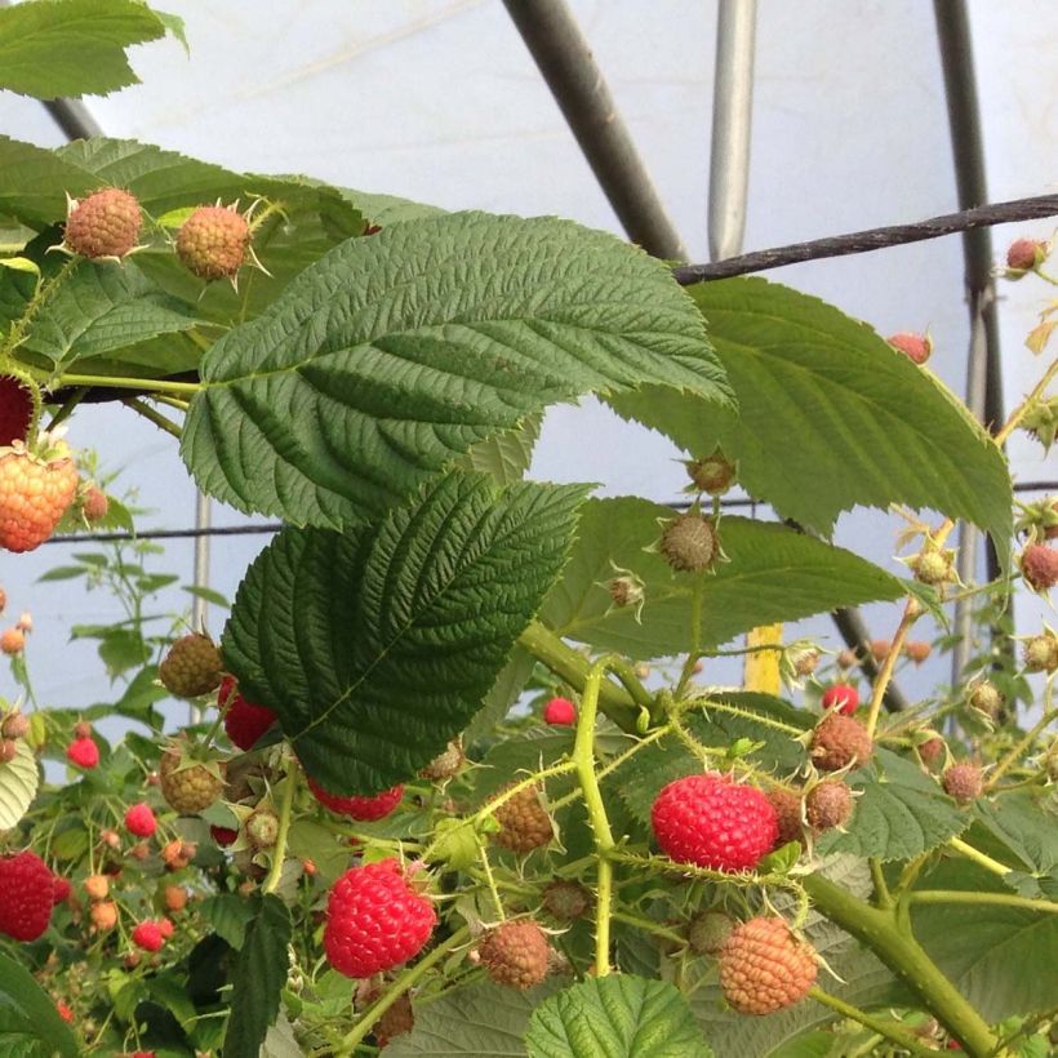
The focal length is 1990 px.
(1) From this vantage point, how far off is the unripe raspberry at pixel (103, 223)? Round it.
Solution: Somewhere near 40 centimetres.
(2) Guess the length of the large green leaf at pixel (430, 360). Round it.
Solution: I'd say 10 centimetres.
